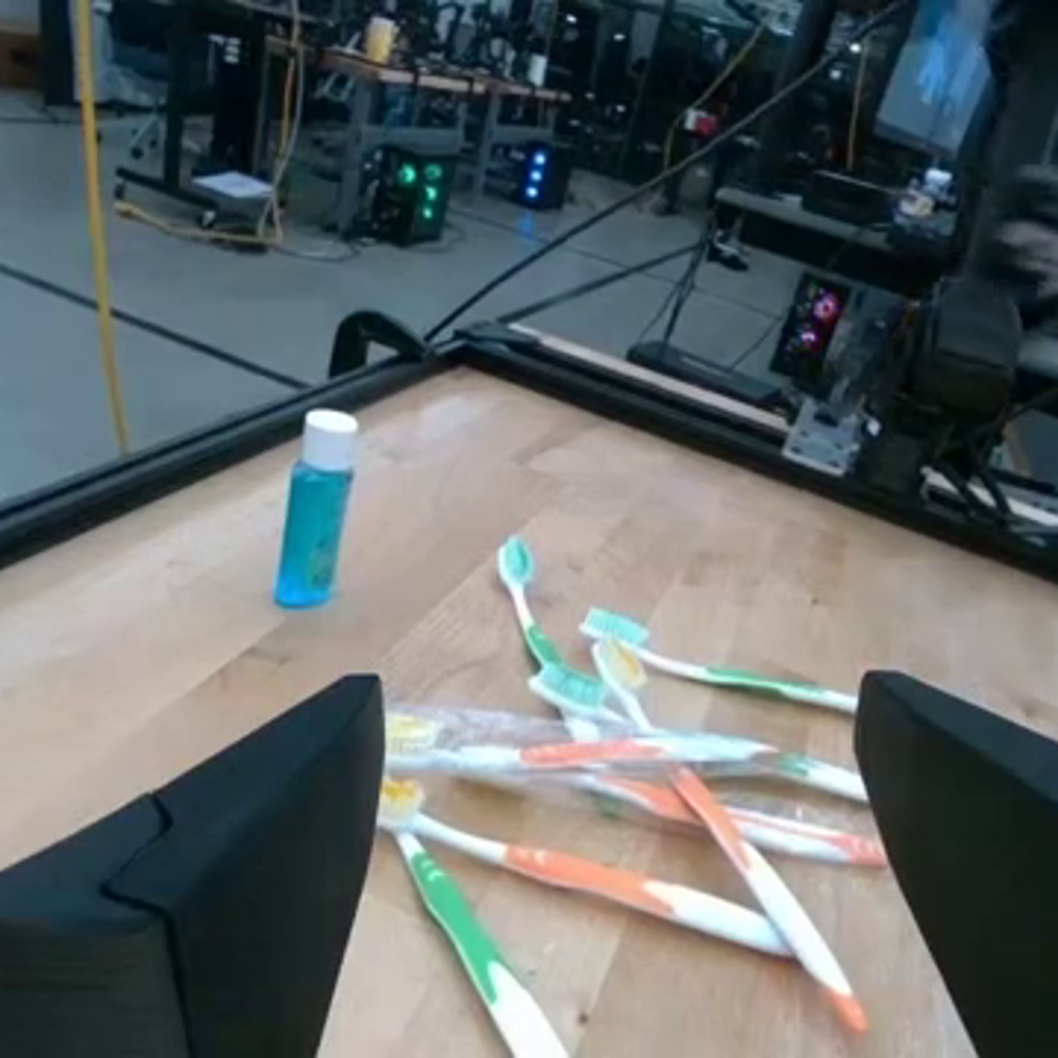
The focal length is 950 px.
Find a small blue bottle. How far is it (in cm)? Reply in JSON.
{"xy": [327, 456], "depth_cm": 41.5}
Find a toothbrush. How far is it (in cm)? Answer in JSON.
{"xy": [674, 900], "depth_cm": 32.8}
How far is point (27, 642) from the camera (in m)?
0.376
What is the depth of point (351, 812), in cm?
9.2
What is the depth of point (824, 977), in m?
0.312
